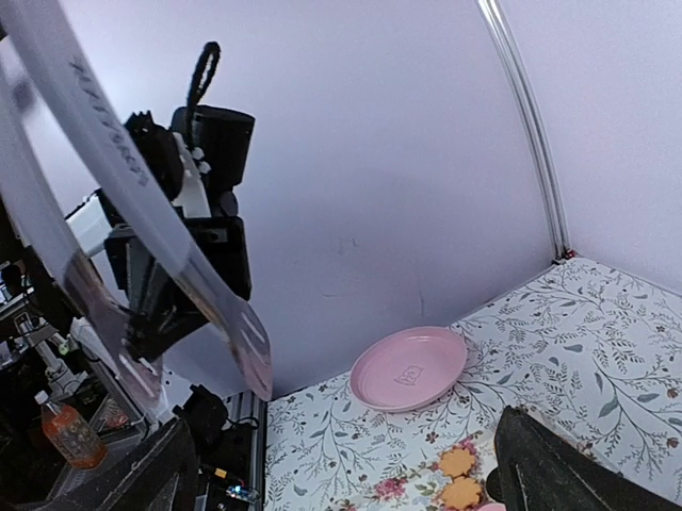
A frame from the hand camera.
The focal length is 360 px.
How far back from the lens is the spot at (401, 368)? (Unit: cm)
Answer: ~58.5 cm
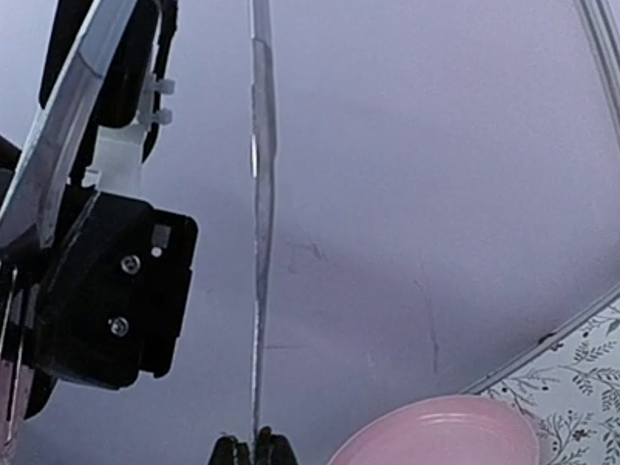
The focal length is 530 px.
How far back from the lens is the spot at (424, 434)? (Unit: cm)
Answer: ~48.5 cm
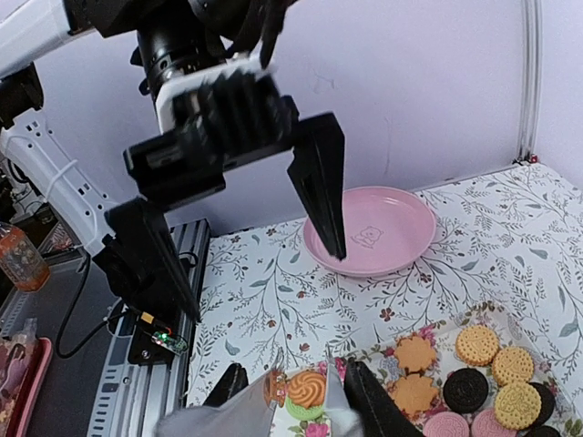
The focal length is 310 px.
How far back from the lens is the spot at (200, 389)? (Unit: cm)
Answer: ~31.1 cm
